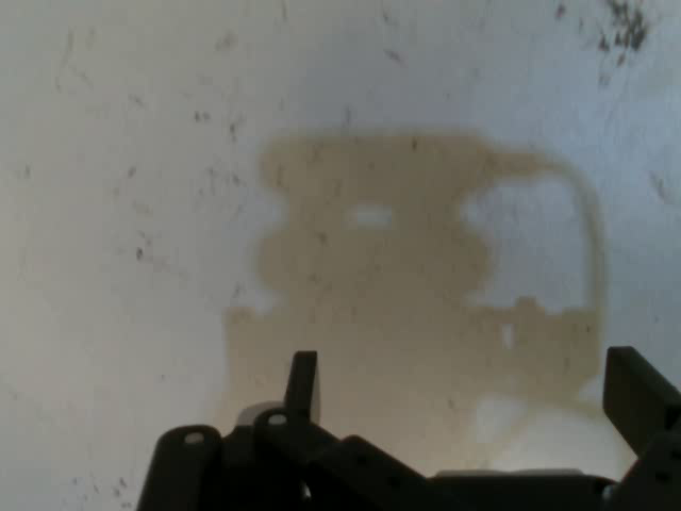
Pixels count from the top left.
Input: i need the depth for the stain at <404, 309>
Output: 25.7 centimeters
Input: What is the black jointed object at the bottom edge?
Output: It is a robot-style gripper with two fingers.
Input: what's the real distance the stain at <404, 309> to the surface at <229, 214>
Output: 8.1 centimeters
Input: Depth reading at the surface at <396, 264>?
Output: 25.5 centimeters
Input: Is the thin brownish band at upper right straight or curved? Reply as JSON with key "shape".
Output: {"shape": "curved"}
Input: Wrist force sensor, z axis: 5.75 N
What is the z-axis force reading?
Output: 5.75 N
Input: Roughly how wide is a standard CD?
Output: About 12 cm
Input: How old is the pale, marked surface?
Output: I can't tell the surface's age from a photo.
